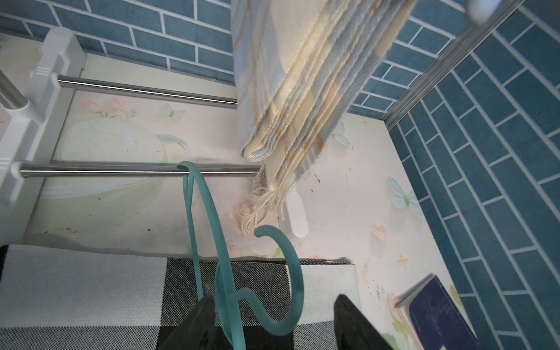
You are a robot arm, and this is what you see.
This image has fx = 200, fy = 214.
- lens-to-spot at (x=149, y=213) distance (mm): 294
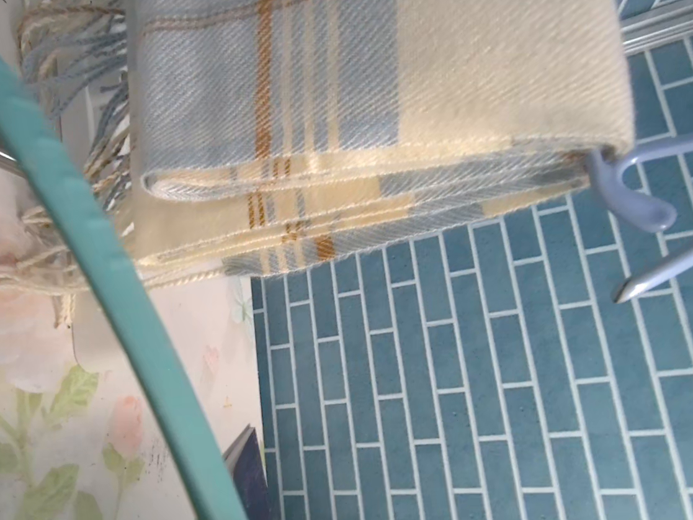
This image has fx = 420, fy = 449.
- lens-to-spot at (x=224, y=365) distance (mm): 515
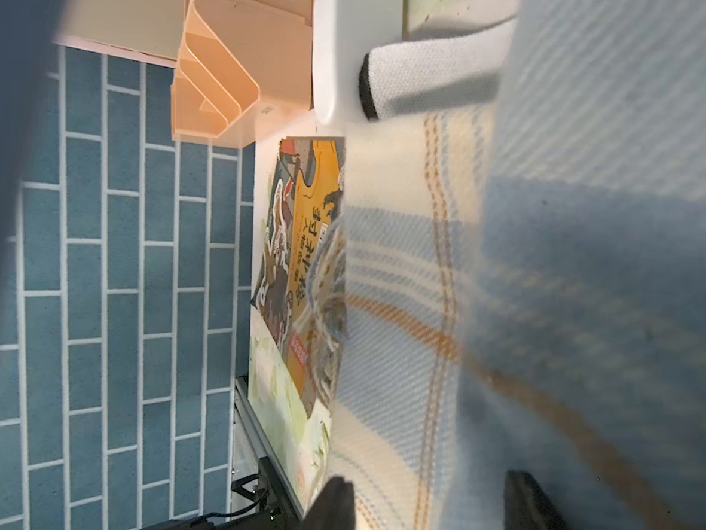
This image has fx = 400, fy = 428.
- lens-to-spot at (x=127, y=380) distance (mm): 639
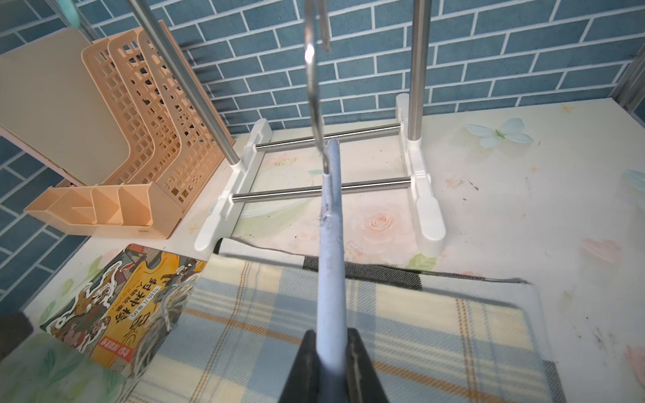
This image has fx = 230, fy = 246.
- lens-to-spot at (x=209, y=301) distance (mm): 330
